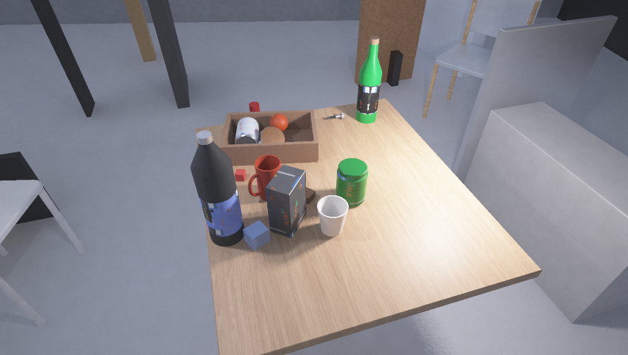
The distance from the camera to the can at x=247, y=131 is 116 centimeters.
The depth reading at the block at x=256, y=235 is 88 centimeters.
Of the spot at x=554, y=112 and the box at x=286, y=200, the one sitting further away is the spot at x=554, y=112.
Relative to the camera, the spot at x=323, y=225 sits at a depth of 92 centimeters.
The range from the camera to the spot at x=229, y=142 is 119 centimeters.
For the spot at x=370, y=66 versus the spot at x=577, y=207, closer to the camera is the spot at x=370, y=66.
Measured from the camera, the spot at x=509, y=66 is 160 centimeters away.
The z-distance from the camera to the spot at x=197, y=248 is 183 centimeters.
